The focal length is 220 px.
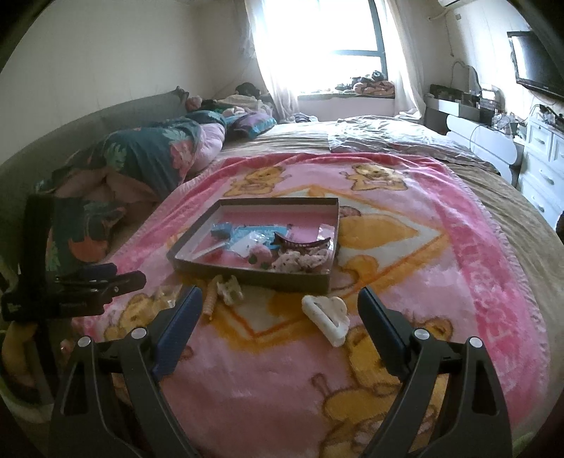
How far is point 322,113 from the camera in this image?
2518mm

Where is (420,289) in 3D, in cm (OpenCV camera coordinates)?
(21.0, 8.7, 26.6)

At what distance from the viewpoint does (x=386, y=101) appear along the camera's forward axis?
7.187ft

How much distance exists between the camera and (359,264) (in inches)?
13.25

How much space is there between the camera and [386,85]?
206.2cm

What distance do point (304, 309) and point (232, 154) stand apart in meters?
1.029

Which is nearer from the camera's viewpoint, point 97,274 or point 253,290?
point 97,274

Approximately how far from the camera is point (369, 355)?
0.207 metres

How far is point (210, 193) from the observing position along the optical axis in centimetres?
67.7

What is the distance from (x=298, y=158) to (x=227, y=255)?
0.528 meters

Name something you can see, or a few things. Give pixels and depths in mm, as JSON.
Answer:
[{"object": "shallow cardboard box", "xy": [247, 278], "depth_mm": 324}, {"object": "cream flower clip", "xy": [229, 289], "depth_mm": 308}, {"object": "beige spiral clip", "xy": [209, 303], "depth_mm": 298}]

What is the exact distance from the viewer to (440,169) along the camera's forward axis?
0.579 m

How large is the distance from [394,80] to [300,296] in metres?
3.050

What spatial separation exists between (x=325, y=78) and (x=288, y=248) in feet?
10.164

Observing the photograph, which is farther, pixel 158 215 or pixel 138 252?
pixel 158 215

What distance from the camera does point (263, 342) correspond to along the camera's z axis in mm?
247

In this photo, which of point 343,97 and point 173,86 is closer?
point 173,86

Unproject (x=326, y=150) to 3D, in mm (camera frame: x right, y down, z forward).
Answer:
(211, -364, 905)
